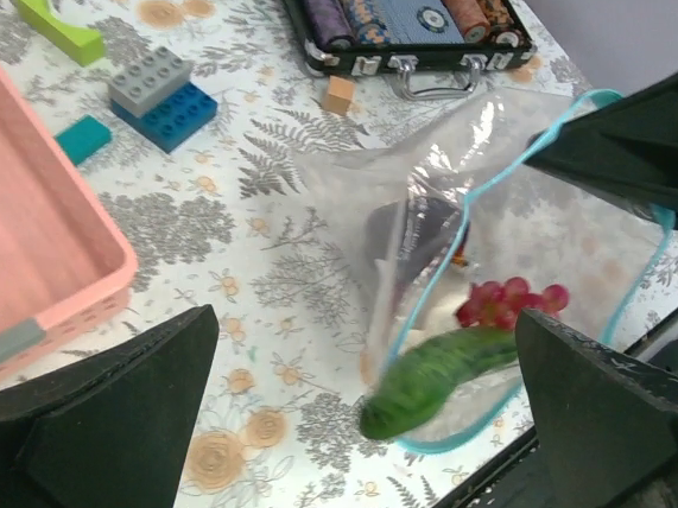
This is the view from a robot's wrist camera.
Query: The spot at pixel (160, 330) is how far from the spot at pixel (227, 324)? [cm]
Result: 28.8 cm
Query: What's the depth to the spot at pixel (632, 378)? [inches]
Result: 3.5 in
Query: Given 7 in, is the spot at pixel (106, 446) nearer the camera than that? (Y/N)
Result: Y
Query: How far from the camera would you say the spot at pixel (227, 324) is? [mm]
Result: 405 mm
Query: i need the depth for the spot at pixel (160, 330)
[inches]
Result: 4.8 in
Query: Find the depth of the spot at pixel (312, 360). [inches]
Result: 16.2 in
